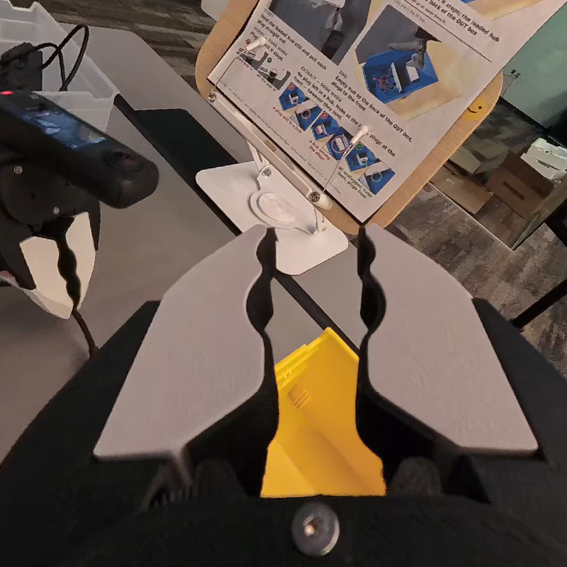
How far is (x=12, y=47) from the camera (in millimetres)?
557

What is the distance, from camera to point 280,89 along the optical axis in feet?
1.495

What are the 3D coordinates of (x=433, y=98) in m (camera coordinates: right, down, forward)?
(0.153, -0.189, 0.374)

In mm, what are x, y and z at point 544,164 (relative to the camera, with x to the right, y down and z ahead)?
(2061, -952, 2860)

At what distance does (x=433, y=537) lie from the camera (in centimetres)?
5.1

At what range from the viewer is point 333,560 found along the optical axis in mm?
50

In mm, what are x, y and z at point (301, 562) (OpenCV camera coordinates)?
(3, 33, 50)

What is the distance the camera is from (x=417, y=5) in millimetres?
372

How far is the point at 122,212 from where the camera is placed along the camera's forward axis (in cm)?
50.7

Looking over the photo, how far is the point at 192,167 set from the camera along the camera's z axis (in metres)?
0.615

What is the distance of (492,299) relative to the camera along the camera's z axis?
6.721 feet

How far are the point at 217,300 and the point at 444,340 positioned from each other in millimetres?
52

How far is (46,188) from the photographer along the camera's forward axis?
11.98 inches
